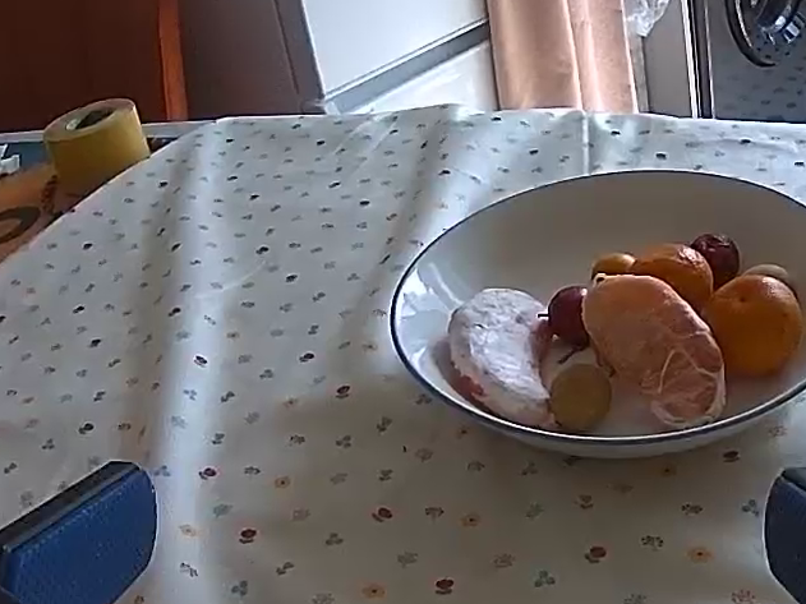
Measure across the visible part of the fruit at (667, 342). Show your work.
Real span ~ 4.4 cm
Opposite edges: (609, 371), (706, 323)
Span in pixels = sqrt((706 - 609)**2 + (371 - 323)**2) = 108 px
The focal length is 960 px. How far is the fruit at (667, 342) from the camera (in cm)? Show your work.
Distance = focal length * real span / span in pixels = 960 * 4.4 / 108 = 39.1 cm
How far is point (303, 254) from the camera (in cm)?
56.0
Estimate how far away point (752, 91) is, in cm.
200.2
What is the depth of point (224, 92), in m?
1.354
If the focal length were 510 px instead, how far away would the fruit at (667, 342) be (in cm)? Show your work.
Distance = focal length * real span / span in pixels = 510 * 4.4 / 108 = 20.8 cm
